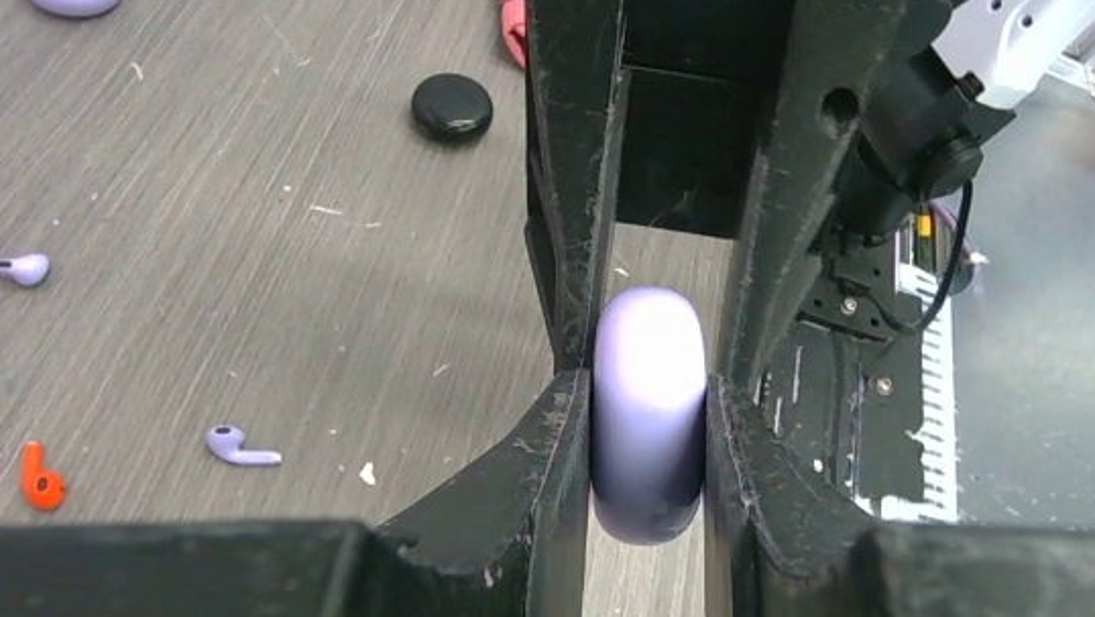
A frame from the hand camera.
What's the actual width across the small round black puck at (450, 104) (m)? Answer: 0.047 m.
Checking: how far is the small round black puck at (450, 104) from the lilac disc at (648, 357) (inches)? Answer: 15.2 in.
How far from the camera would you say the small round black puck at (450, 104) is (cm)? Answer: 48.0 cm.
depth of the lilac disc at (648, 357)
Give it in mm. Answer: 137 mm.
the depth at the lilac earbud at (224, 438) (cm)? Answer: 35.5 cm.
